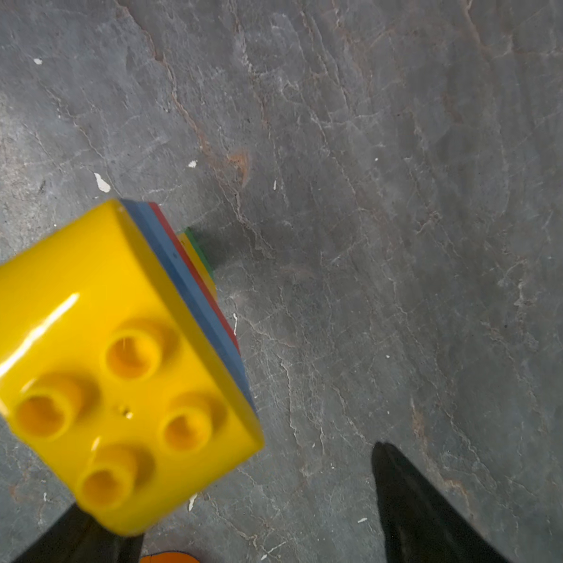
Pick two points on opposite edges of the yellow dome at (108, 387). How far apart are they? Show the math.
True size ≈ 5.7 cm
Opposite edges: (22, 252), (182, 503)
Apparent size = √((182 − 22)² + (503 − 252)²) = 298 px
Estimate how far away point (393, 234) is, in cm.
22.6
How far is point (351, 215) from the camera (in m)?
0.218
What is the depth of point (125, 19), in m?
0.173
